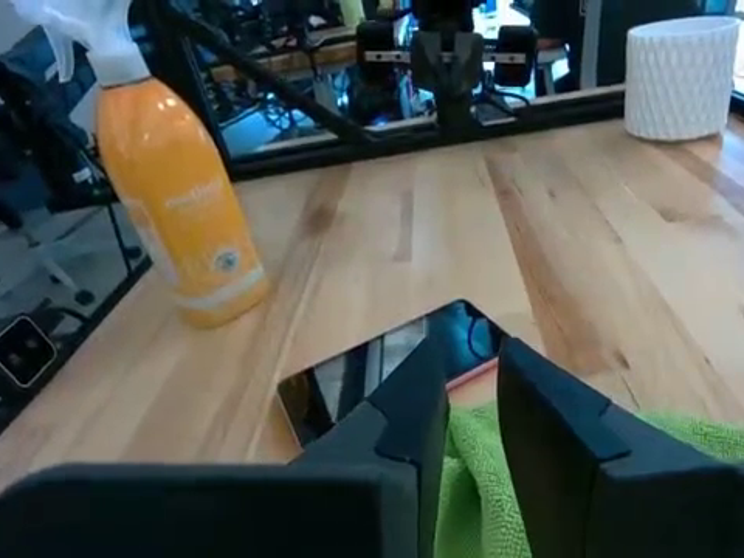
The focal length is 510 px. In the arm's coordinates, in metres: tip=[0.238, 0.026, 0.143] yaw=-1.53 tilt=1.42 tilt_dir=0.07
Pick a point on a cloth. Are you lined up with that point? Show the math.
Cloth: at (479, 521)
Spot straight below the gripper: below the picture
Error right in the picture ≈ -0.015 m
Error up in the picture ≈ 0.058 m
Picture right, in the arm's axes = (cos(yaw), sin(yaw)) = (cos(-1.53), sin(-1.53)) = (0.041, -0.999)
Picture up, in the arm's axes = (-sin(yaw), cos(yaw)) = (0.999, 0.041)
Move = error right * picture right + error up * picture up = -0.015 * (0.041, -0.999) + 0.058 * (0.999, 0.041) = (0.057, 0.017) m
New position = tip + move = (0.238, 0.026) + (0.057, 0.017) = (0.295, 0.043) m
Length of the move = sqrt(0.057^2 + 0.017^2) = 0.059 m
Lined up (within 0.02 m)? 0.059 >= 0.02, so no
